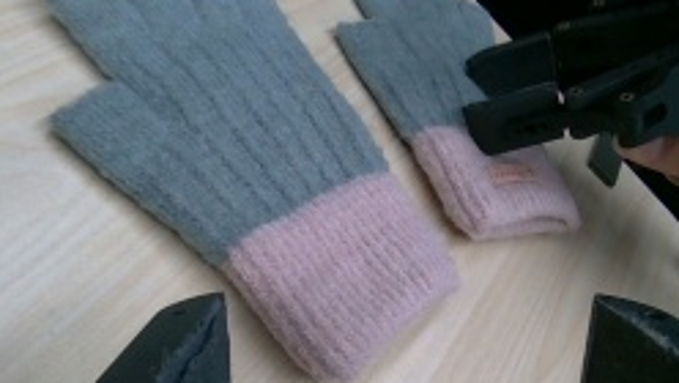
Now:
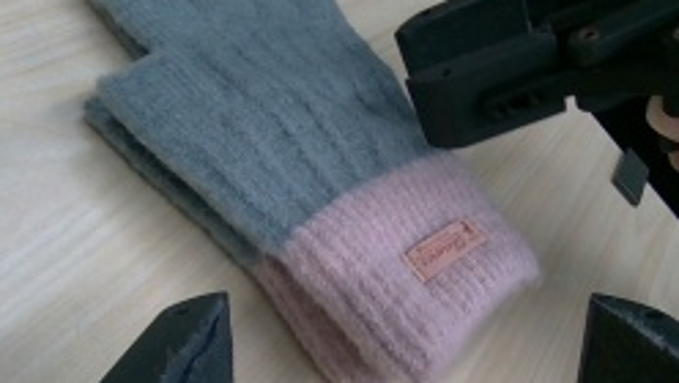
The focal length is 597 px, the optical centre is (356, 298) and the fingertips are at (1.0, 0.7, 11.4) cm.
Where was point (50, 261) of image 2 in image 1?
[24, 270]
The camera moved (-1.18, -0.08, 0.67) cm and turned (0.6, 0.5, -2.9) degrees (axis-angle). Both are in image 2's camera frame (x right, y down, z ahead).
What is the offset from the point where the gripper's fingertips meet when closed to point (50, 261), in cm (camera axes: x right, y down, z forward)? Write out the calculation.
Match in image 1: (24, 270)
Lens distortion: small
With the camera's turn undone = (24, 270) rotated by (-0.6, -0.5, 2.9) degrees = (19, 259)
Shift in x = 19 - 50 = -31 px
Pixels from centre = 19 - 356 = -337 px
Depth = (focal length * move right - pixels from centre * move ahead) / shift = (597 * (-1.18) - (-337) * 0.67) / (-31) = (-704.46 - (-225.79)) / (-31) = -478.67 / (-31) = 15.4 cm
Right of the camera = (x - centre x) * depth / focal length = (50 - 356) * 15.4 / 597 = -7.9 cm
Down from the camera = (y - centre y) * depth / focal length = (261 - 298) * 15.4 / 597 = -1.0 cm
From the fingertips = (right, down, depth) - fingertips = (-7.9, -1.0, 15.4) - (1.0, 0.7, 11.4) = (-8.9, -1.7, 4.0) cm
Between the fingers? no
